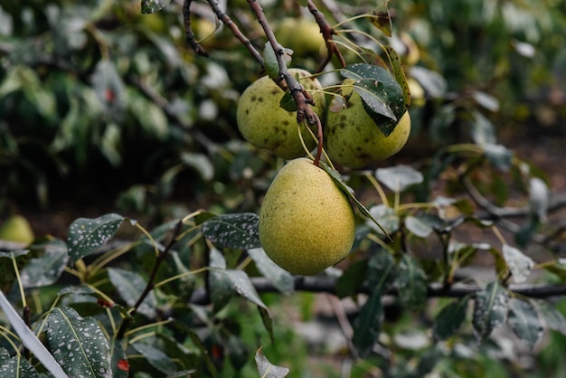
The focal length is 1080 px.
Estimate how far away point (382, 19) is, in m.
0.848
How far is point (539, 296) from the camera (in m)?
1.040
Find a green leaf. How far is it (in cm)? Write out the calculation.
Pixel: (351, 195)
Edges: (322, 162), (387, 236)
Apparent span = √((387 - 322)² + (236 - 162)²) = 98 px
True span ≈ 6.8 cm
Distance = focal length × true span / apparent span = 1080 × 6.8 / 98 = 74.9 cm
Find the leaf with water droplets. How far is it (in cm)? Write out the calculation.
Pixel: (489, 309)
Edges: (479, 341), (498, 282)
Apparent span = √((498 - 479)² + (341 - 282)²) = 62 px
True span ≈ 5.4 cm
Distance = focal length × true span / apparent span = 1080 × 5.4 / 62 = 94.1 cm
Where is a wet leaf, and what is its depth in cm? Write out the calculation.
Pixel: (219, 281)
Edges: (214, 248), (221, 307)
Apparent span = √((221 - 214)² + (307 - 248)²) = 59 px
True span ≈ 5.3 cm
Distance = focal length × true span / apparent span = 1080 × 5.3 / 59 = 97.0 cm
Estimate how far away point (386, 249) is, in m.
1.043
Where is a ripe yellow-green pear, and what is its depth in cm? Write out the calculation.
Pixel: (306, 220)
Edges: (297, 159), (313, 274)
Apparent span = √((313 - 297)² + (274 - 159)²) = 116 px
True span ≈ 7.9 cm
Distance = focal length × true span / apparent span = 1080 × 7.9 / 116 = 73.6 cm
